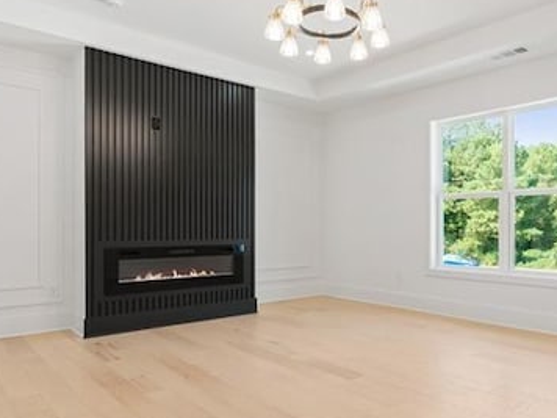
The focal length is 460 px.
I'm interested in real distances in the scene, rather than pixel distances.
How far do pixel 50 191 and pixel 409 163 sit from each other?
4.17 meters

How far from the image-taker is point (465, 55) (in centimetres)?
461

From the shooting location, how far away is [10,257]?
16.1ft

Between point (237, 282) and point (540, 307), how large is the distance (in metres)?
3.52

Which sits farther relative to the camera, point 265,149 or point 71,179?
point 265,149

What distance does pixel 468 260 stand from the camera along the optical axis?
208 inches

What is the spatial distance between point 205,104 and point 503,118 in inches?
137

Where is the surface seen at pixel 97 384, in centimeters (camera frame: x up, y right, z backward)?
(-120, -121, -325)

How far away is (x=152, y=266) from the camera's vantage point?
526 cm

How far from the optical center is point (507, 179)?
16.1 feet

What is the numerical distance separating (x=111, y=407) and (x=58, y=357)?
55.9 inches

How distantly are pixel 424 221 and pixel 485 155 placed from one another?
3.60ft

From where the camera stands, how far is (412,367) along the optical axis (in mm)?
3378

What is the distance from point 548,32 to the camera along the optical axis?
392cm

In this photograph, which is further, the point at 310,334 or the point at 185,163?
the point at 185,163

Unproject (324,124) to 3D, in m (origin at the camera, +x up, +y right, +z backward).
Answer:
(1.33, 0.77, -7.31)

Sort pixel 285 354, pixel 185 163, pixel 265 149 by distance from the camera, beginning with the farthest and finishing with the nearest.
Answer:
pixel 265 149 > pixel 185 163 > pixel 285 354

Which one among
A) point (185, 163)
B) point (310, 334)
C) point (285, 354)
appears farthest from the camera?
point (185, 163)

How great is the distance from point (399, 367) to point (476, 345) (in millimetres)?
1027

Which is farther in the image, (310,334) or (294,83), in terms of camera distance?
(294,83)

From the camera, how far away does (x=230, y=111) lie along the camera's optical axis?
5.86m

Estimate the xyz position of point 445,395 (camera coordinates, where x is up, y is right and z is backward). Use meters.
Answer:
(-1.20, 1.08, -2.76)

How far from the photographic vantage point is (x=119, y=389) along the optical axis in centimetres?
314
